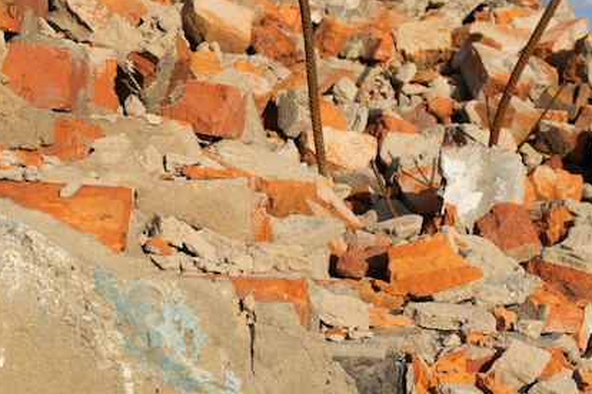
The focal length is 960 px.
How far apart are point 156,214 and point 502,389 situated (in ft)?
4.06

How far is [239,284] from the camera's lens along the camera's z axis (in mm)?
2802

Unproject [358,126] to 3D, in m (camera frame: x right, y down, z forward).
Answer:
(0.44, -0.50, 6.80)

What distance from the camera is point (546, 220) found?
18.4ft

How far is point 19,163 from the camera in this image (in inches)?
123

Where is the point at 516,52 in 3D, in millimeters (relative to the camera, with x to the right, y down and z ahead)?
(1954, -1284, 8525)

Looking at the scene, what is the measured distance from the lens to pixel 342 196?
589 cm

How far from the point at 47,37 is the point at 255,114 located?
55.7 inches

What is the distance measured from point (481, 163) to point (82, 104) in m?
2.84

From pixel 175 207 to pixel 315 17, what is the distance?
5.37 meters

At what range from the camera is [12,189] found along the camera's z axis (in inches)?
107

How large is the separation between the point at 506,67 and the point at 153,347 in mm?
5966

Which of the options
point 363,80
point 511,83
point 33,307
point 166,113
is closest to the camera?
point 33,307

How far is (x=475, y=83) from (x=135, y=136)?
4.70 meters

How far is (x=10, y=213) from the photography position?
2.54 m

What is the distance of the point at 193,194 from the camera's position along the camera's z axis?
3350 mm

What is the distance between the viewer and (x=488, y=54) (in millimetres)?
7943

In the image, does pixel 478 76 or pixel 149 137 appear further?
pixel 478 76

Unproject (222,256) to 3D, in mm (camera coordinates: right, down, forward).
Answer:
(-240, 193, 3119)

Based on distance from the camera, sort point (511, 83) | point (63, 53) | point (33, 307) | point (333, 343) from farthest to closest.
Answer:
point (511, 83) → point (63, 53) → point (333, 343) → point (33, 307)

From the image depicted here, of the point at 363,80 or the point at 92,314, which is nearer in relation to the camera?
the point at 92,314

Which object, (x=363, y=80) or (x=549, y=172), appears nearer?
(x=549, y=172)

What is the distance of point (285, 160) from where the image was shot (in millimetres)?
4683
